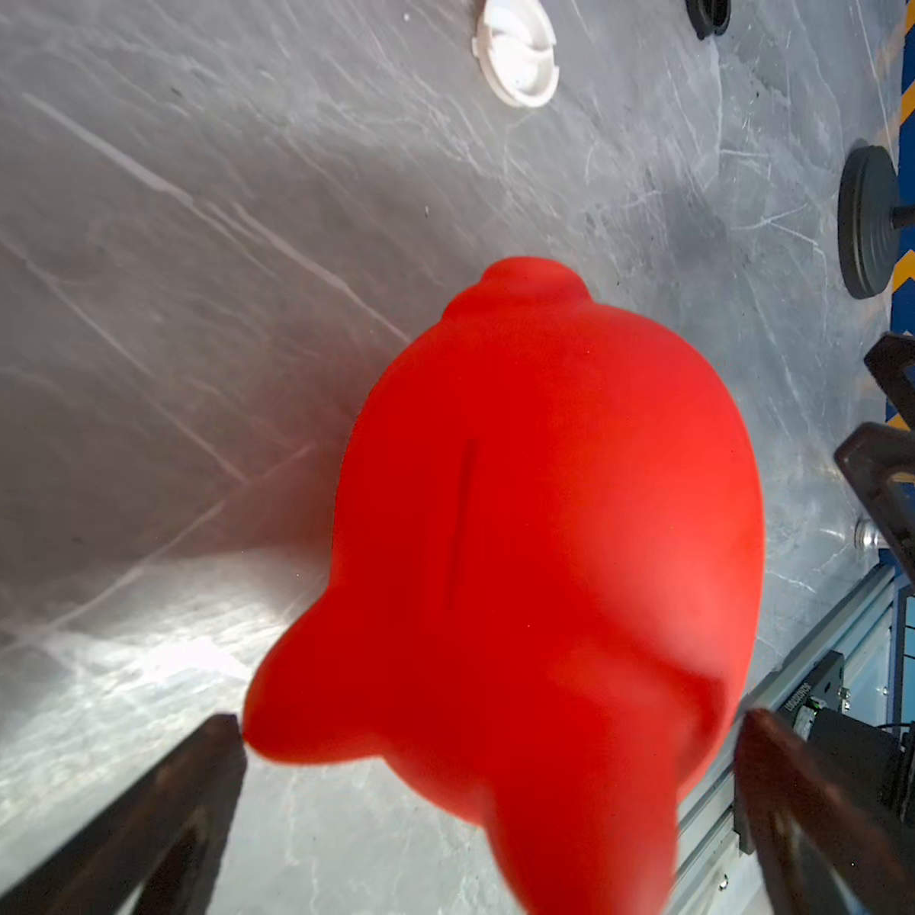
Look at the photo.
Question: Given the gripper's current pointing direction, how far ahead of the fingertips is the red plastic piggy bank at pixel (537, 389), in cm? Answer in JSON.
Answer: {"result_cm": 2.3}

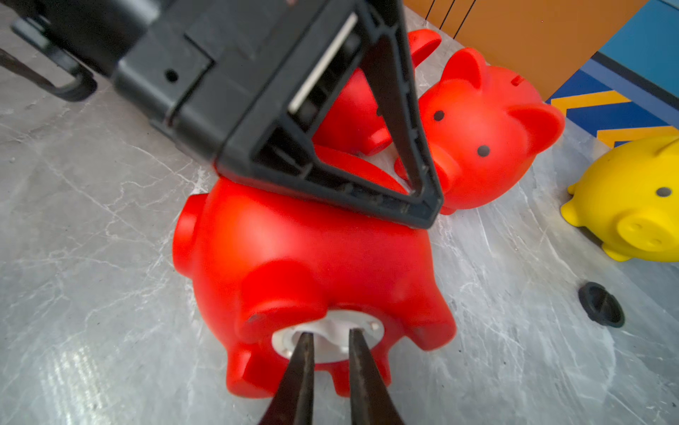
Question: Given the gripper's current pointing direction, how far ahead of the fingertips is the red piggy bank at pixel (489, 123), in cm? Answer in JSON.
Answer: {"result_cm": 9.8}

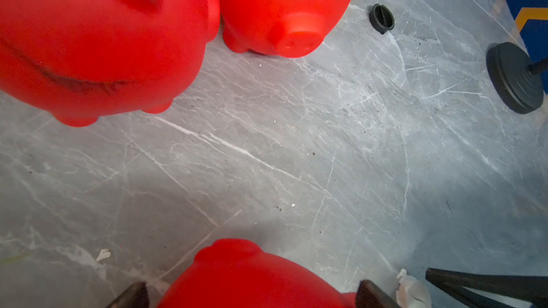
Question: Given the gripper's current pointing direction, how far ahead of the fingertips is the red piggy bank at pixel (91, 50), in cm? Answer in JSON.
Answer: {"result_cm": 2.9}

